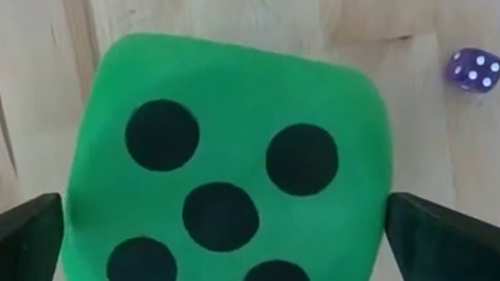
Q: Where along the depth axis is the green die, counting from the camera? Answer in centimeters.
A: Approximately 10.9 cm.
